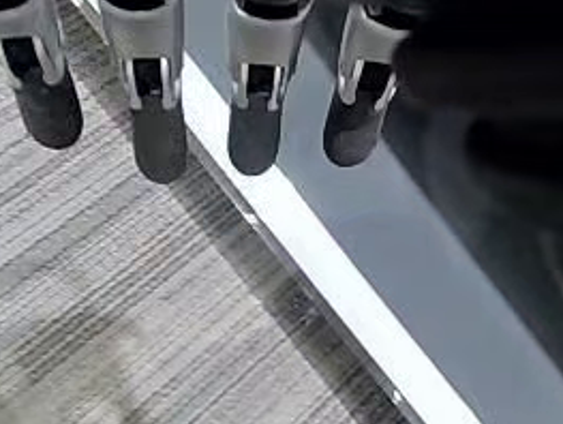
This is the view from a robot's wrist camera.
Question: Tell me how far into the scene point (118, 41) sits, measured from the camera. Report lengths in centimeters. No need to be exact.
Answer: approximately 15 centimeters

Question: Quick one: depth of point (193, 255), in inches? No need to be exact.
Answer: approximately 23 inches

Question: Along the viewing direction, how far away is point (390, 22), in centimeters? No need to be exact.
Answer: approximately 13 centimeters

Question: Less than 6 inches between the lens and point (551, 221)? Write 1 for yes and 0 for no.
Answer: 1

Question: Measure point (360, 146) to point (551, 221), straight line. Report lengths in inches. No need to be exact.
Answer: approximately 5 inches

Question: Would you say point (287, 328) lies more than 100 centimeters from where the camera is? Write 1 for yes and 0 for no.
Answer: 0

